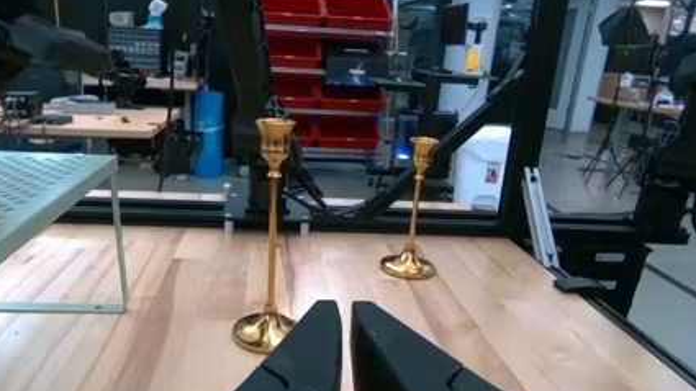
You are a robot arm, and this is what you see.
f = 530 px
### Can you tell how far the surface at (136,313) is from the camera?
0.49m.

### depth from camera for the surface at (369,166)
3.64m.

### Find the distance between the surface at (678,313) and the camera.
2.51m.

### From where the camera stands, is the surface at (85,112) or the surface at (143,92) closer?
The surface at (85,112).

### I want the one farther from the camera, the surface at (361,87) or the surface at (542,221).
The surface at (361,87).

